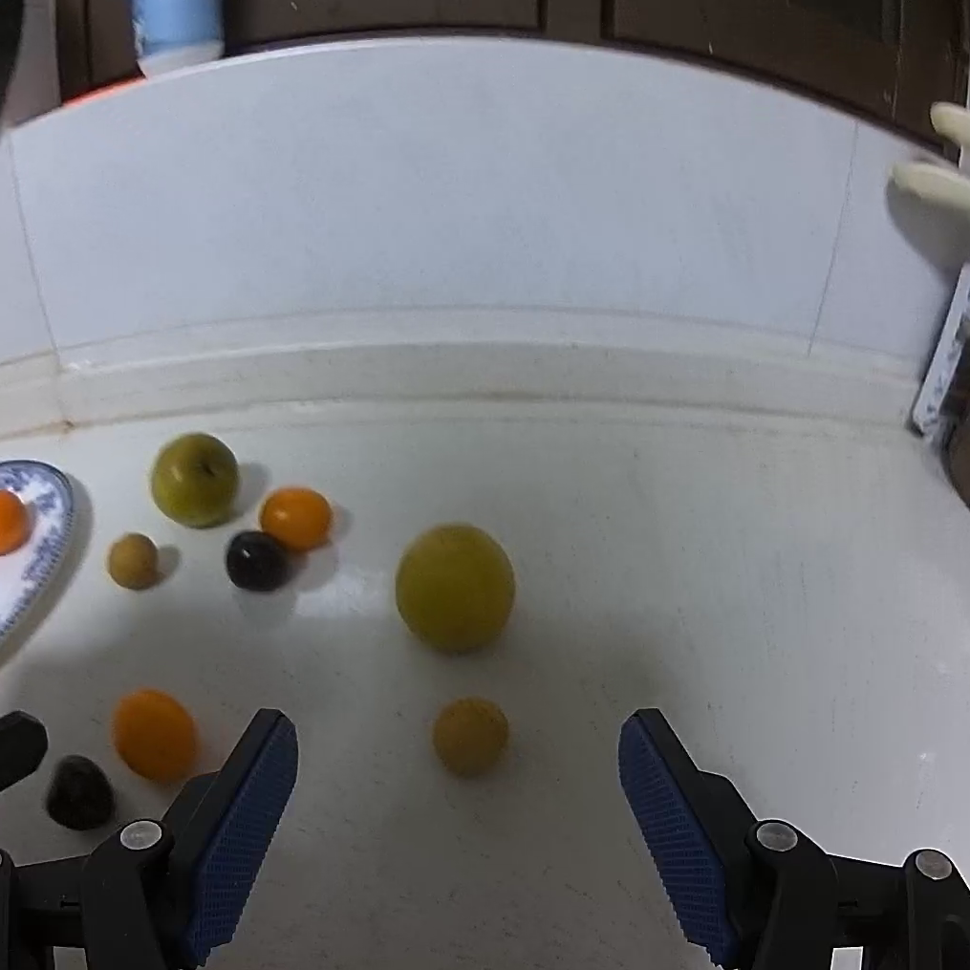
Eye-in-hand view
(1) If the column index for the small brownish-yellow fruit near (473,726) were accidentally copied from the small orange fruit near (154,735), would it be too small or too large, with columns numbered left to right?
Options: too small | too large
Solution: too small
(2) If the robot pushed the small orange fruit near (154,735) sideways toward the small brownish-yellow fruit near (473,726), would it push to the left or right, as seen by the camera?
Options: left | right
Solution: right
